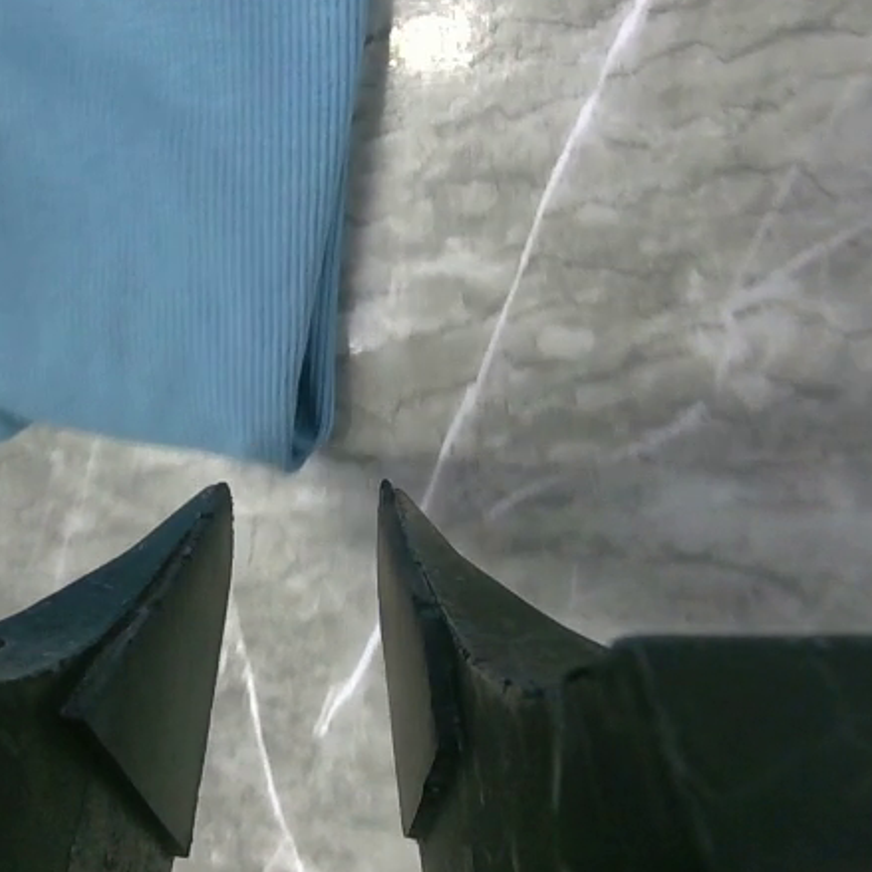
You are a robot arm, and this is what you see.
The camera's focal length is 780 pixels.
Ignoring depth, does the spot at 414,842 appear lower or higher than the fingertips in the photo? lower
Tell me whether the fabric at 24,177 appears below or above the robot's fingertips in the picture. above
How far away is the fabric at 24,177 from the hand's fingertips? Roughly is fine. 8 cm
